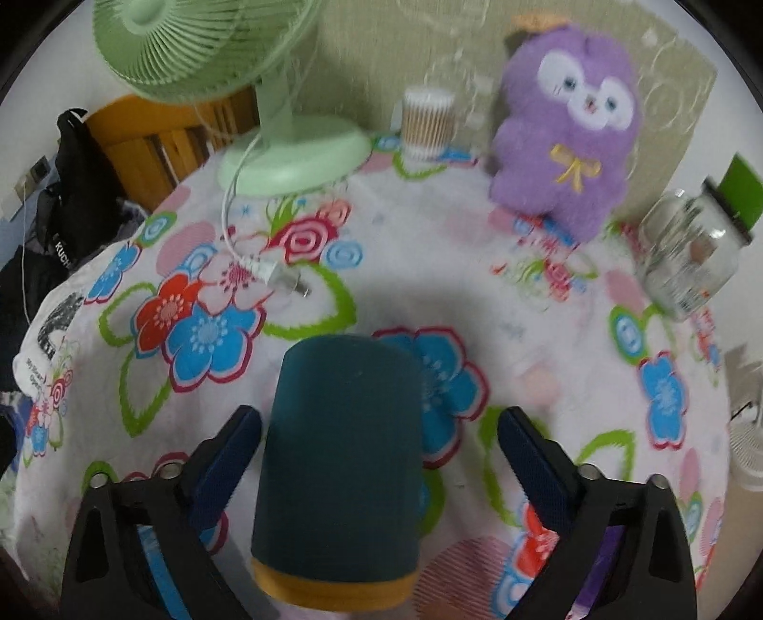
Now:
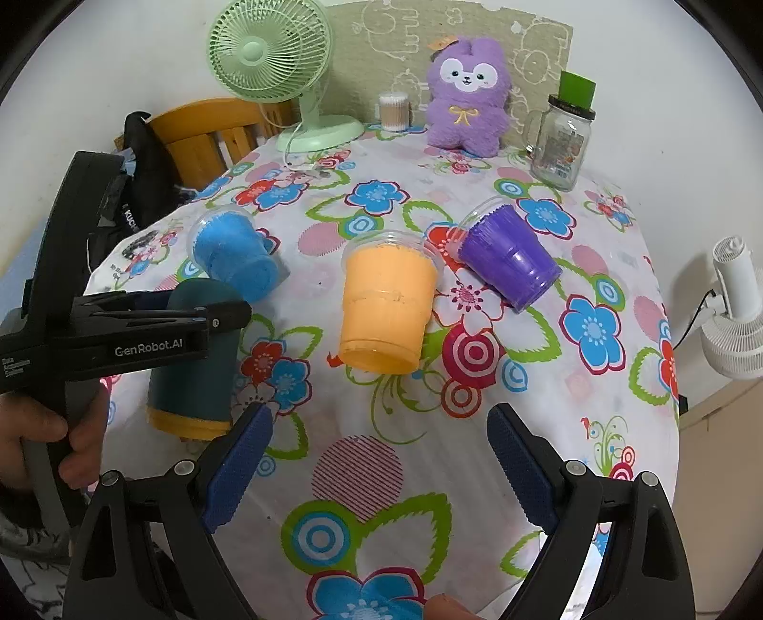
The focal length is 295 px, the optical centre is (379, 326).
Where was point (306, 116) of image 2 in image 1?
[268, 122]
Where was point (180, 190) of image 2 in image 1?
[123, 206]
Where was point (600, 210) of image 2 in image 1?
[701, 351]
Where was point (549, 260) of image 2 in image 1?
out of view
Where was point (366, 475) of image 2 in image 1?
out of view
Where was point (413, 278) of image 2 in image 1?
out of view
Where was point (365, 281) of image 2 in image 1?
out of view
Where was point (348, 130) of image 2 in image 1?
[343, 152]
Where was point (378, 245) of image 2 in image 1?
out of view
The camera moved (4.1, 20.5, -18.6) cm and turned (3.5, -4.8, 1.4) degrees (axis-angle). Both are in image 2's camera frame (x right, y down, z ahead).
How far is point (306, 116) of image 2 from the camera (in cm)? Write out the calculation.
In image 1: (268, 122)
Lens distortion: too large to triangulate
Depth by eye ≈ 43.2 cm
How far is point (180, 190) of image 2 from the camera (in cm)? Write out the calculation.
In image 1: (123, 206)
Lens distortion: too large to triangulate
Depth by eye ≈ 79.3 cm
